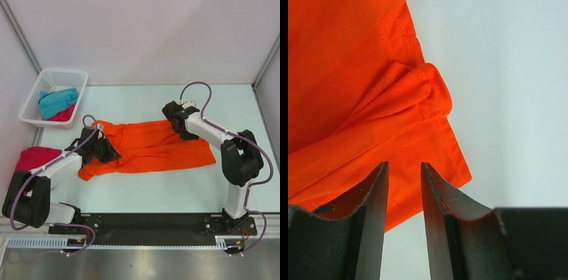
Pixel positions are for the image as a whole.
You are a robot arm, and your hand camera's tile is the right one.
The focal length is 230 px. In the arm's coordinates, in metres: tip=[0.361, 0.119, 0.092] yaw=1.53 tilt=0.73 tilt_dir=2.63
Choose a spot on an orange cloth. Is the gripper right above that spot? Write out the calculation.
Orange cloth: pixel (305, 88)
Where the gripper would land: (381, 142)
Error right in the picture ~ -0.056 m
Error up in the picture ~ 0.046 m
Picture right, in the arm's axes = (cos(yaw), sin(yaw)) = (cos(1.53), sin(1.53)) = (0.041, 0.999)
Picture up, in the arm's axes = (-sin(yaw), cos(yaw)) = (-0.999, 0.041)
Move = error right * picture right + error up * picture up = -0.056 * (0.041, 0.999) + 0.046 * (-0.999, 0.041) = (-0.048, -0.054) m
Goal = tip + move = (0.361, 0.119) + (-0.048, -0.054) = (0.313, 0.065) m
Distance to move = sqrt((-0.048)**2 + (-0.054)**2) = 0.072 m
Lined up (within 0.02 m)? 0.072 >= 0.02, so no
